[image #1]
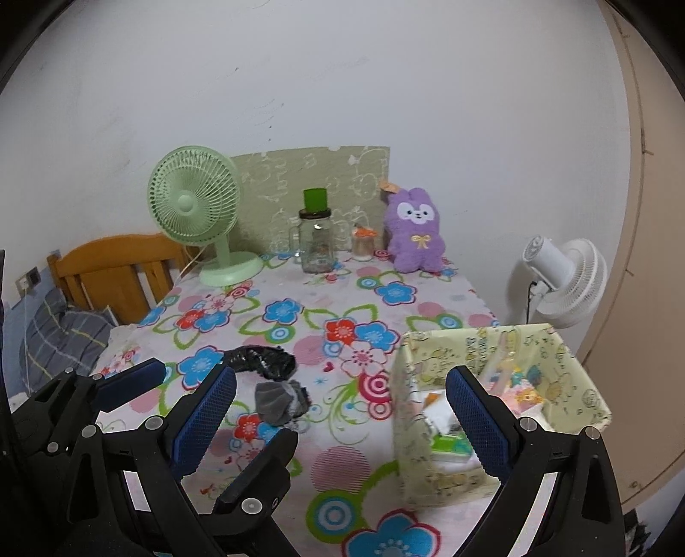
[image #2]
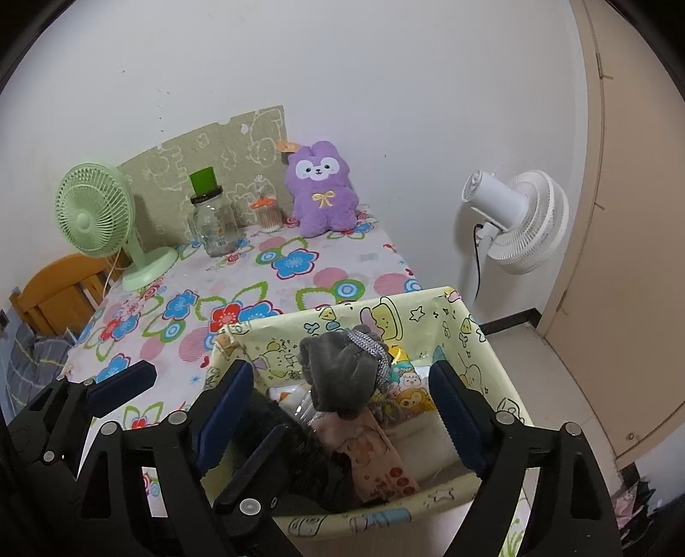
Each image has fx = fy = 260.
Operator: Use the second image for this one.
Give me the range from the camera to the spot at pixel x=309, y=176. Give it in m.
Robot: ~0.494 m
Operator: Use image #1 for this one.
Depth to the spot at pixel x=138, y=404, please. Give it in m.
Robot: ~0.269 m
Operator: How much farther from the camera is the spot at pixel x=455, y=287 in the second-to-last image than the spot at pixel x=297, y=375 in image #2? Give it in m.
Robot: 0.290 m
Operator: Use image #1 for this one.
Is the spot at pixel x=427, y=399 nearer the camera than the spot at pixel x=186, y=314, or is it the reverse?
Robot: The spot at pixel x=427, y=399
